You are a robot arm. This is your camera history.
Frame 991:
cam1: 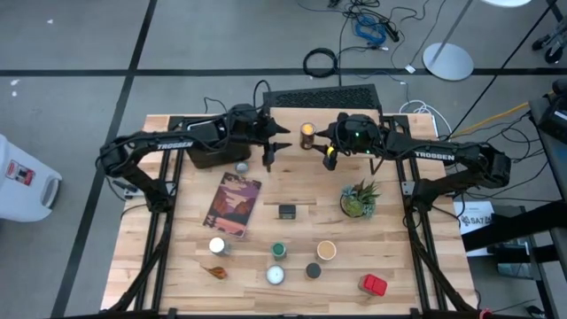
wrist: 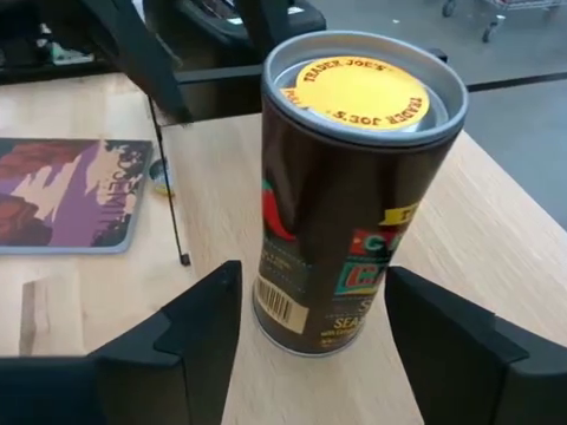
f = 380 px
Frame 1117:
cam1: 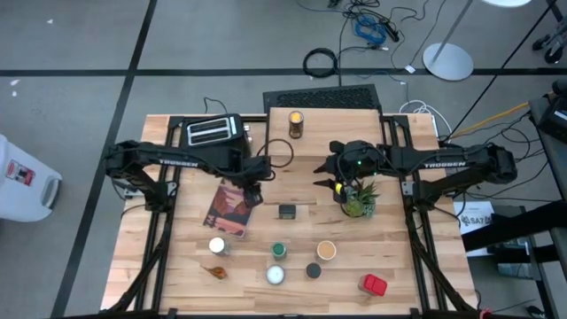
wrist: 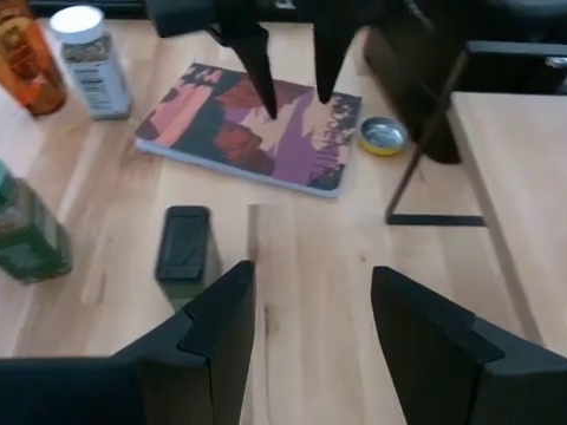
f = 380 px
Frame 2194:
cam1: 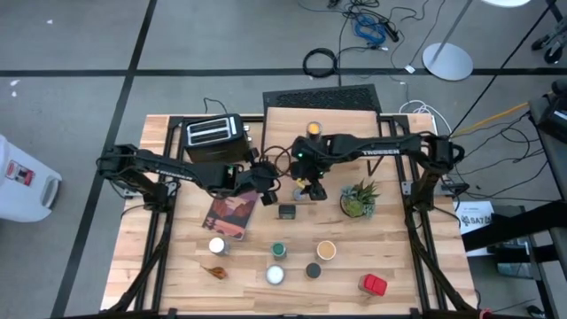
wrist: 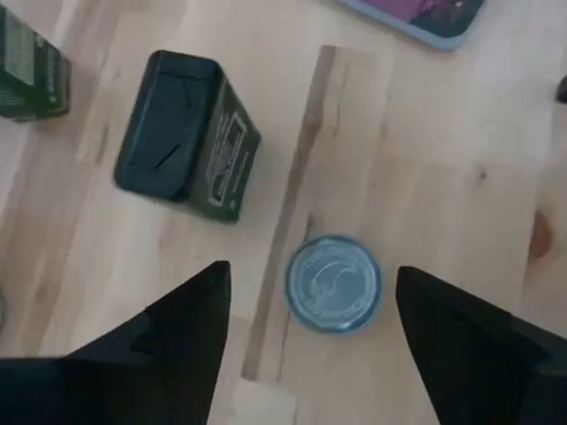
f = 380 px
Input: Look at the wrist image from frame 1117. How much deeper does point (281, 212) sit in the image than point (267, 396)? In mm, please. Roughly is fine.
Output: approx. 92 millimeters
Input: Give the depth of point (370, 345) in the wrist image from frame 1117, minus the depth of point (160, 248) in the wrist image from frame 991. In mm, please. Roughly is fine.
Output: -59 millimeters
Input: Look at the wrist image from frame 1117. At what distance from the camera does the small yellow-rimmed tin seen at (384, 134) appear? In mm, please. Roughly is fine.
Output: approx. 422 millimeters
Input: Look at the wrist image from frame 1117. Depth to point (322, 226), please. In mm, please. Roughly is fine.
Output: approx. 359 millimeters
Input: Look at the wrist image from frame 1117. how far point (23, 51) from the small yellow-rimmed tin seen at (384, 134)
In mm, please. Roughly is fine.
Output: approx. 391 millimeters
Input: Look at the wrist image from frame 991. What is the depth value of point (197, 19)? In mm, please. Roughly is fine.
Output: approx. 332 millimeters
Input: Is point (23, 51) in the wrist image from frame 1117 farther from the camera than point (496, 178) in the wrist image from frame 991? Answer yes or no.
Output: yes
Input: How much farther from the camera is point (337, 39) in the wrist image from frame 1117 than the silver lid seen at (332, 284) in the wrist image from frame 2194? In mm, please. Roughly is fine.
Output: 70 millimeters
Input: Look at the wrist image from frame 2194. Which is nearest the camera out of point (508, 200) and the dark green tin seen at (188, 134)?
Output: the dark green tin seen at (188, 134)
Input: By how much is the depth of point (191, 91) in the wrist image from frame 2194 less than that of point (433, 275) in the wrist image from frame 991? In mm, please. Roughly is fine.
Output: 44 millimeters
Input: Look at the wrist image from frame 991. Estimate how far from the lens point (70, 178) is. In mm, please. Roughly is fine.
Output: approx. 395 millimeters
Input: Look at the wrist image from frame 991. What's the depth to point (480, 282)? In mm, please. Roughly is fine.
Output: approx. 182 millimeters
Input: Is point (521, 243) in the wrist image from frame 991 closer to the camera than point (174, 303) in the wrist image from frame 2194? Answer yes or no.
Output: no
